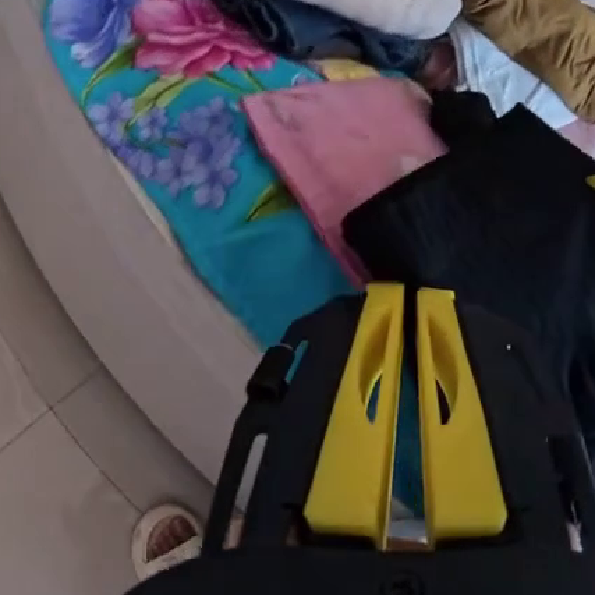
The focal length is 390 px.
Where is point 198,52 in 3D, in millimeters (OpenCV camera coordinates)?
(-88, -185, 274)

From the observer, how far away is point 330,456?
0.241ft

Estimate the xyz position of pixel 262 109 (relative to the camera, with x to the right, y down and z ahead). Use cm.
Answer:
(-3.0, -12.8, 26.0)

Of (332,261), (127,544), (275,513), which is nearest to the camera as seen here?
(275,513)

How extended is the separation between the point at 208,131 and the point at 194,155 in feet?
0.063

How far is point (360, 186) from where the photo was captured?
283 mm

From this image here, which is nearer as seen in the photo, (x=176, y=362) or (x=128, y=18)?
(x=128, y=18)

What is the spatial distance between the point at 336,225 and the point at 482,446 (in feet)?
0.707

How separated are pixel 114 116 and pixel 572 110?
63.9 cm

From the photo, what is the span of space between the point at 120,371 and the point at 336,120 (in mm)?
463

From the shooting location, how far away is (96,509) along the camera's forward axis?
23.27 inches

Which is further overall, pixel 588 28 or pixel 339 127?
pixel 588 28

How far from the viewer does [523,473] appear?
6.0 cm

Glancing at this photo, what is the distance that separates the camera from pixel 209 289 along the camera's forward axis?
280mm

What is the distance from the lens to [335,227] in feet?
0.878

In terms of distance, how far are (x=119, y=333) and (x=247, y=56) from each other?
32.9 centimetres

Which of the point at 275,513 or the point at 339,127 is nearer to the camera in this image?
the point at 275,513

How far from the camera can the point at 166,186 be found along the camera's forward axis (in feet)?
0.917

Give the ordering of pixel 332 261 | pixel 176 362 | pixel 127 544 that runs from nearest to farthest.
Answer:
pixel 332 261
pixel 176 362
pixel 127 544

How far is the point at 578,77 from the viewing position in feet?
1.433

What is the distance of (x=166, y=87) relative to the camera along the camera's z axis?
0.275 metres

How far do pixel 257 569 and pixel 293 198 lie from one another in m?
0.244

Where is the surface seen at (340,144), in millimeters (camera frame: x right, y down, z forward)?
(29, -116, 287)
